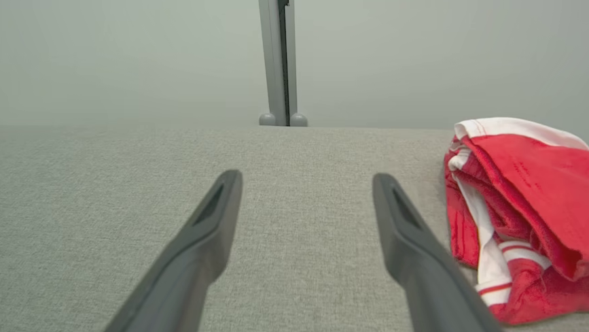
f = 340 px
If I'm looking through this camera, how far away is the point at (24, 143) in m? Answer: about 0.446 m
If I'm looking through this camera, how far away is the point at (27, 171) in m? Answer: about 0.378 m
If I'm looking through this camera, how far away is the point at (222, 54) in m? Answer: about 0.691 m
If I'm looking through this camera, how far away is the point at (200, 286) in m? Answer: about 0.076 m
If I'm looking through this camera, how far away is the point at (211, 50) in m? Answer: about 0.689 m
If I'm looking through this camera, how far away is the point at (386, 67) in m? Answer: about 0.656 m
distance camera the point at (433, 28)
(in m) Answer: about 0.601 m
